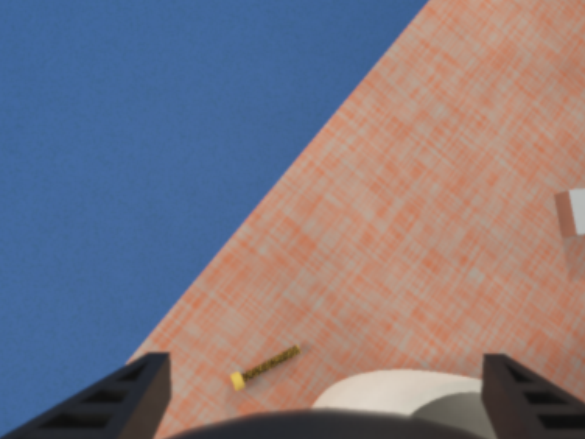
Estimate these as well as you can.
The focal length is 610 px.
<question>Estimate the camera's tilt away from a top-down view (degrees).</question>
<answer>13</answer>
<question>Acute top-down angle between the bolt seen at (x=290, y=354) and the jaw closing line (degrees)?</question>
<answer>27</answer>
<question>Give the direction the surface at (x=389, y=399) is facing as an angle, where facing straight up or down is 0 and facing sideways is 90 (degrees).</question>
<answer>89</answer>
